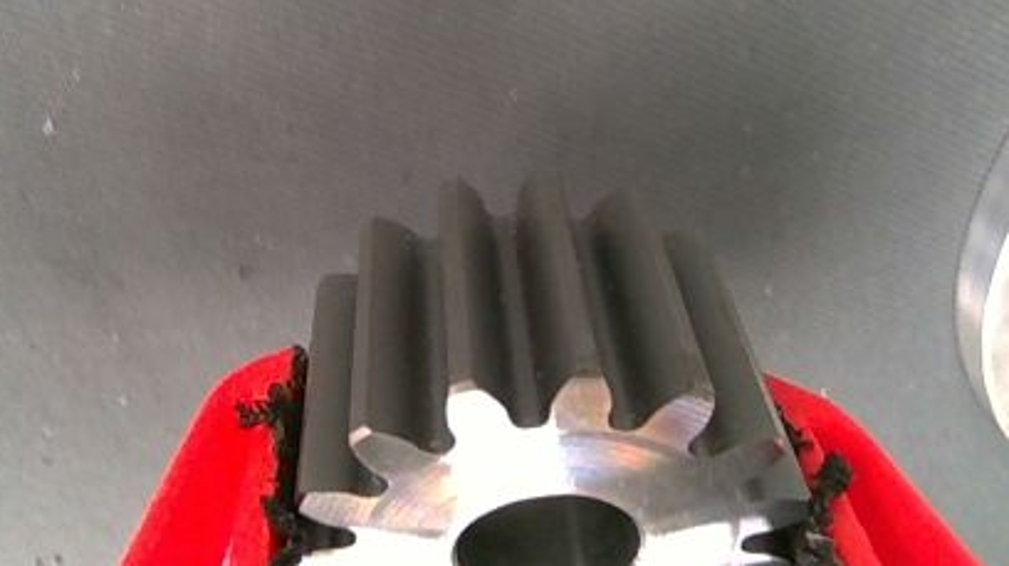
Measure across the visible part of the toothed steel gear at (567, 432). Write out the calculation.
True size ≈ 3.8 cm
Edges: (306, 427), (785, 437)
Apparent size = √((785 - 306)² + (437 - 427)²) = 479 px
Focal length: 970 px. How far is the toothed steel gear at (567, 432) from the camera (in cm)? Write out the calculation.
Distance from the camera = focal length · true size / apparent size = 970 · 3.8 / 479 = 7.7 cm
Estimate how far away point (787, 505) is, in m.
0.076
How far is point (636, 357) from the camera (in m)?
0.075
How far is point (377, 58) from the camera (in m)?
0.114
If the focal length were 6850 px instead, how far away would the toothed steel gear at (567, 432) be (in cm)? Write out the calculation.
Distance from the camera = focal length · true size / apparent size = 6850 · 3.8 / 479 = 54.3 cm
